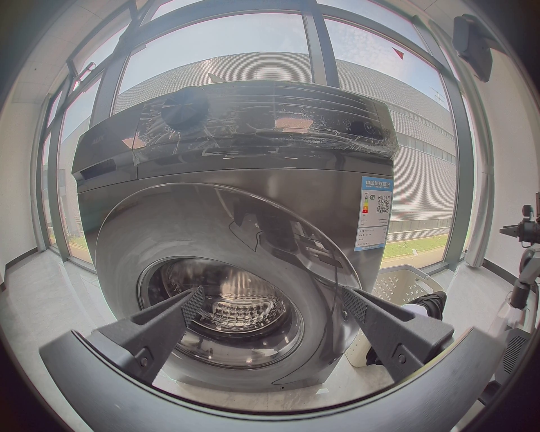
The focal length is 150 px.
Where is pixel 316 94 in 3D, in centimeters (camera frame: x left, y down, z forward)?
(-7.6, -19.5, 18.6)

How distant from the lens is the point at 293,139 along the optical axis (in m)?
0.195

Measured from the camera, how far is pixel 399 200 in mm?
812

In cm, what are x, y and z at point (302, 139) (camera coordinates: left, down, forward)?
(-4.9, -11.1, 19.6)

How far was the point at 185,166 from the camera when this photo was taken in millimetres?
198

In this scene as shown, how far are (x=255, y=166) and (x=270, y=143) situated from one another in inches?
1.52

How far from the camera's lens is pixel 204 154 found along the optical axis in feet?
0.641

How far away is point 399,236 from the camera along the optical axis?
839 millimetres

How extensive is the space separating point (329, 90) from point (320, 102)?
0.040 m

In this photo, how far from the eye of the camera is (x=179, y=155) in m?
0.193

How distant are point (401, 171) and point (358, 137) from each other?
94.9 cm

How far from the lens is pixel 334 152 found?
20.1 cm

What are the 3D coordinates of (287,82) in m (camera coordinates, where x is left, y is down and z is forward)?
(-0.029, -0.216, 0.185)

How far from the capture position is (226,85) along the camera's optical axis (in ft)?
0.584

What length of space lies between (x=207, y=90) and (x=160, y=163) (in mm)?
138

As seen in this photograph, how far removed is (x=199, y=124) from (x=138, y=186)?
0.152 meters

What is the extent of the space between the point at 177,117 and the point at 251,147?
13.0 cm

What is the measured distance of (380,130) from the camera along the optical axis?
18.9 centimetres
